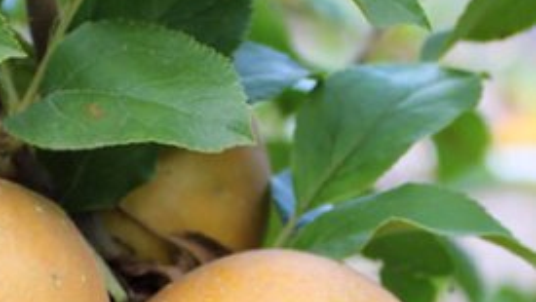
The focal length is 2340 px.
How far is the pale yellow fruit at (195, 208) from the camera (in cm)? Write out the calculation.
Opposite edges: (99, 219), (267, 211)
Physical size ~ 3.5 cm
Size in the image = sqrt((267 - 99)**2 + (219 - 211)**2) = 168 px
Depth = focal length * physical size / size in the image = 2340 * 3.5 / 168 = 48.8 cm
